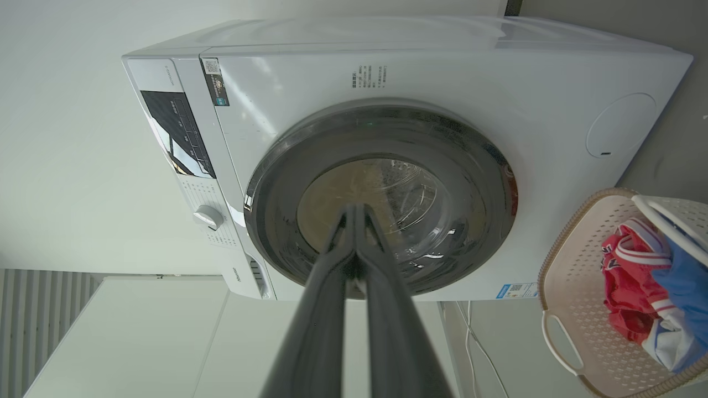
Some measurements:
depth offset point (222,312) relative to point (392,157)	1000 mm
point (596,52)-point (565,377) closer to camera	point (596,52)
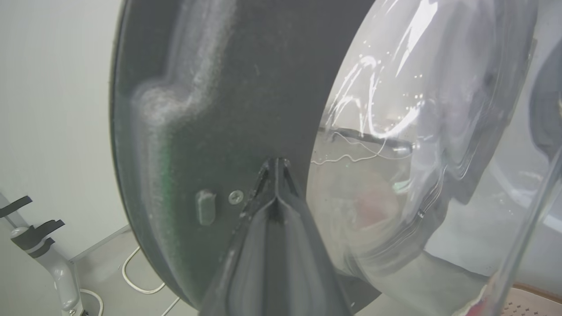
point (41,253)-point (100,228) closer to camera	point (41,253)
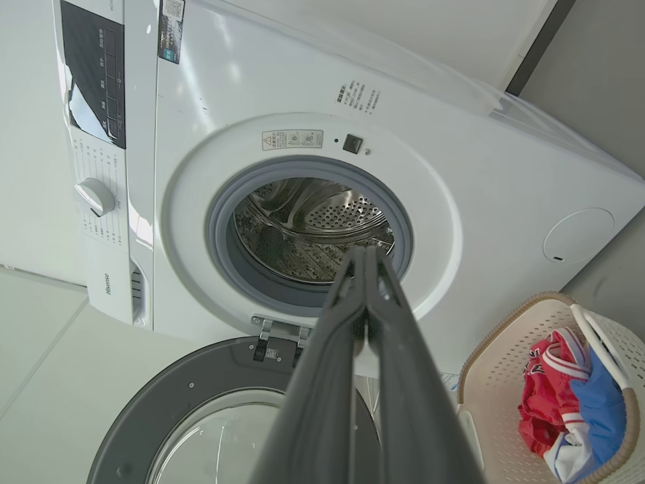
point (459,337)-point (101,60) closer to camera	point (101,60)
